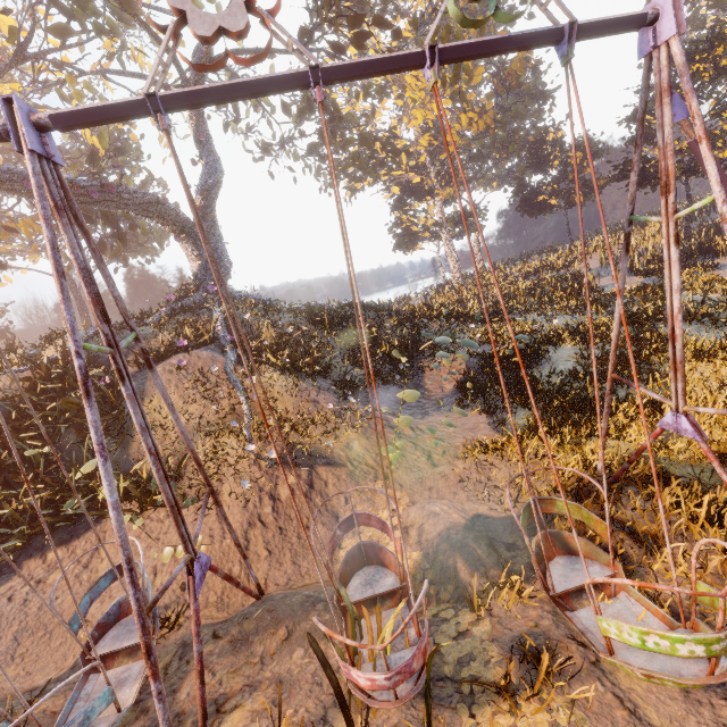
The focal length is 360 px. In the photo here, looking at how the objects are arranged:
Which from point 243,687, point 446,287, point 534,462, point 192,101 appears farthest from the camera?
point 446,287

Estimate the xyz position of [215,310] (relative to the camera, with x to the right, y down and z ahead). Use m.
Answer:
(-6.26, -2.23, 15.36)

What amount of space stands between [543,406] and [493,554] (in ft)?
18.3

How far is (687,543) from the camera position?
4.67 m

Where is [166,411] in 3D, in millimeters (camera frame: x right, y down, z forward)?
(-5740, 1406, 10586)

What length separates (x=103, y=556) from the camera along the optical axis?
7.90 m

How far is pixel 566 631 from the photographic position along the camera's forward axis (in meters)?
4.35

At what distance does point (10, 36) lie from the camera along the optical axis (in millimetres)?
12469

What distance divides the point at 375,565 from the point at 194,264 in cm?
1669

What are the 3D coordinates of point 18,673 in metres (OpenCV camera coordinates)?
(-5.68, 5.10, 5.99)

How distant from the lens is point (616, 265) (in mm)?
23000

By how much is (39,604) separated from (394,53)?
10585 millimetres

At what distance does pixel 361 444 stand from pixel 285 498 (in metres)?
2.38

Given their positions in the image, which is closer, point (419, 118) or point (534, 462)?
point (534, 462)

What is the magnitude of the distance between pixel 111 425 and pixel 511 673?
1100 cm

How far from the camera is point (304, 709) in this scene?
3.89m

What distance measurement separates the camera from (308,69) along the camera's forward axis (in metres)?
3.21

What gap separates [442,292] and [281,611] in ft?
108

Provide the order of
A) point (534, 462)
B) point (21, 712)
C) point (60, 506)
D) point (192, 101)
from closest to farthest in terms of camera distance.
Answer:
point (192, 101) → point (21, 712) → point (534, 462) → point (60, 506)

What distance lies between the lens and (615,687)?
369cm

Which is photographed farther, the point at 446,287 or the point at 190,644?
the point at 446,287

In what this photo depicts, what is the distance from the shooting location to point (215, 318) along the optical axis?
14359 mm

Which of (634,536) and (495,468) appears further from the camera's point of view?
(495,468)
